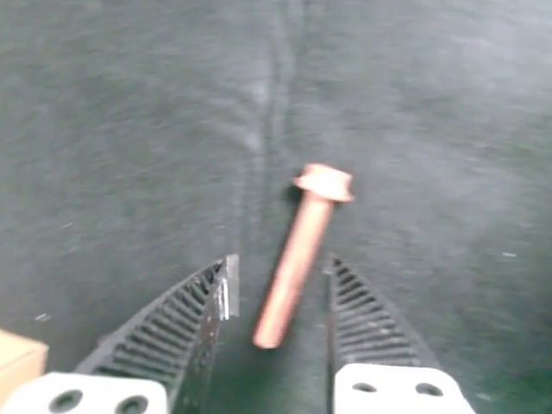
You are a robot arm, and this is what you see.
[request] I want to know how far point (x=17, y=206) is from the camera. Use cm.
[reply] 17.9 centimeters
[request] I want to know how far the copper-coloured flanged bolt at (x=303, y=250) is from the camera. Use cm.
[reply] 14.9 centimeters
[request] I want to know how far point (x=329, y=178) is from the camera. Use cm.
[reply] 14.5 centimeters
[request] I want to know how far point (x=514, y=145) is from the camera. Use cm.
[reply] 13.5 centimeters
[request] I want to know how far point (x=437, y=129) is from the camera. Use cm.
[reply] 13.9 centimeters
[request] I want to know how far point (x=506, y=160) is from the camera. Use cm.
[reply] 13.6 centimeters
